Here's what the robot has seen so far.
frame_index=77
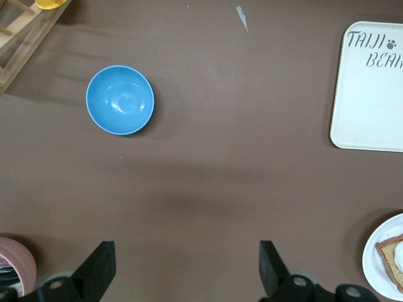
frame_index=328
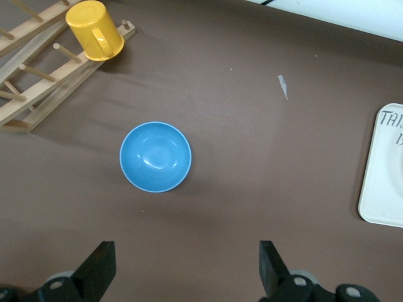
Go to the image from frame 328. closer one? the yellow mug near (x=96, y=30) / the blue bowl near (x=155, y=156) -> yellow mug
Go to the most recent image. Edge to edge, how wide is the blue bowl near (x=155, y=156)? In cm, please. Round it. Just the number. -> 14
